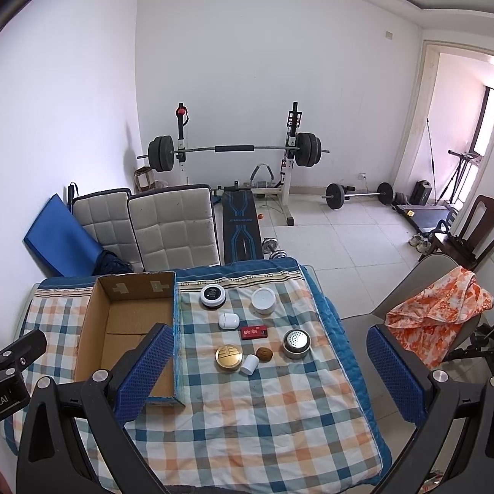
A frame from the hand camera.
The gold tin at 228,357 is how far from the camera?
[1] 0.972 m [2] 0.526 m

[2] 0.526 m

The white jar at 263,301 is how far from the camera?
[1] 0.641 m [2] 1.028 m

[1] 0.641 m

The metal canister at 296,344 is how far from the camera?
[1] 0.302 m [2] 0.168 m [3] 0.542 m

[3] 0.542 m

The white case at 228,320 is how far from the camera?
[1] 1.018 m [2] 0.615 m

[2] 0.615 m

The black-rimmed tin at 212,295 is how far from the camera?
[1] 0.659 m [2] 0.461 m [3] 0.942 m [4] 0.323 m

[1] 0.659 m

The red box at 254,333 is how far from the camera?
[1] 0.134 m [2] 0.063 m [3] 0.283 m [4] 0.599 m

[4] 0.599 m

